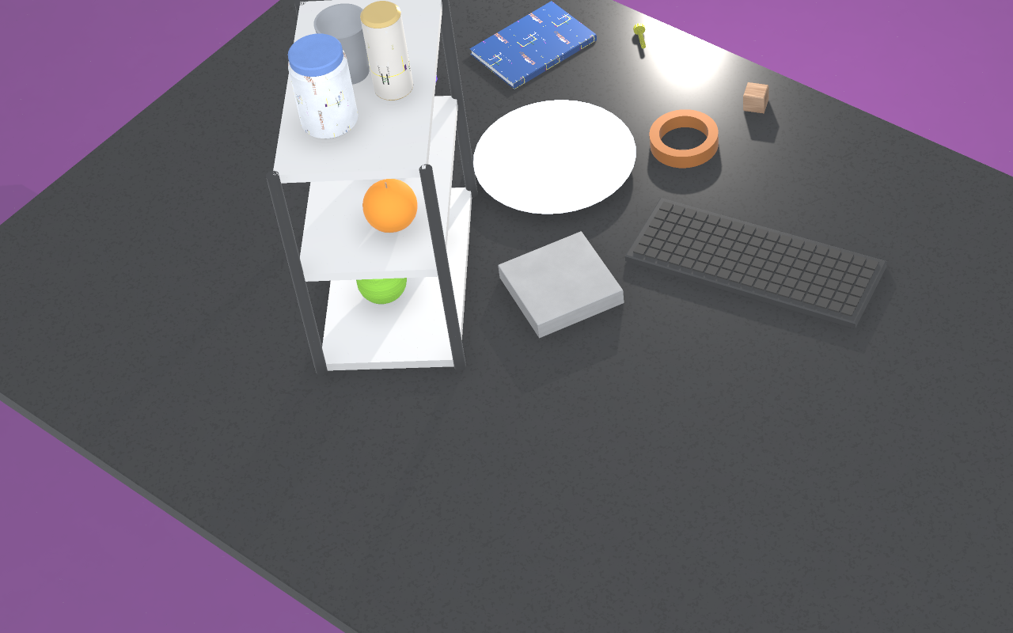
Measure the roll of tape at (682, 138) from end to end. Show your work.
True size ≈ 10.4 cm
Opposite edges: (650, 138), (718, 138)
Size in pixels = 718 - 650 = 68 px
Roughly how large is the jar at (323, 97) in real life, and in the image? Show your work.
True size ≈ 13.9 cm
Opposite edges: (311, 34), (332, 138)
Size in pixels = sqrt((332 - 311)^2 + (138 - 34)^2) = 106 px
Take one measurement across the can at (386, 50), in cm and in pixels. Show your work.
True size ≈ 5.2 cm
Opposite edges: (367, 54), (406, 47)
Size in pixels = sqrt((406 - 367)^2 + (54 - 47)^2) = 40 px
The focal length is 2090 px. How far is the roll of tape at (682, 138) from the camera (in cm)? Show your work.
Distance = focal length * true size / size in pixels = 2090 * 10.4 / 68 = 319.6 cm
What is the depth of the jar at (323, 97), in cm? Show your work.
Distance = focal length * true size / size in pixels = 2090 * 13.9 / 106 = 274.1 cm
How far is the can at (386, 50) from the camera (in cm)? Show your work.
Distance = focal length * true size / size in pixels = 2090 * 5.2 / 40 = 271.7 cm
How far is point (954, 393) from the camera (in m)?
2.867
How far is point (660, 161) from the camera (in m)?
3.221
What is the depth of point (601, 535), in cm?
276.7
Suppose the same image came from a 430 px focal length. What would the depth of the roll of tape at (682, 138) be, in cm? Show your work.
Distance = focal length * true size / size in pixels = 430 * 10.4 / 68 = 65.8 cm
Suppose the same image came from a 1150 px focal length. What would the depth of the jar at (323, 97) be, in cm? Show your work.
Distance = focal length * true size / size in pixels = 1150 * 13.9 / 106 = 150.8 cm
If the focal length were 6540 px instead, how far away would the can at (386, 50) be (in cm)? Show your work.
Distance = focal length * true size / size in pixels = 6540 * 5.2 / 40 = 850.2 cm
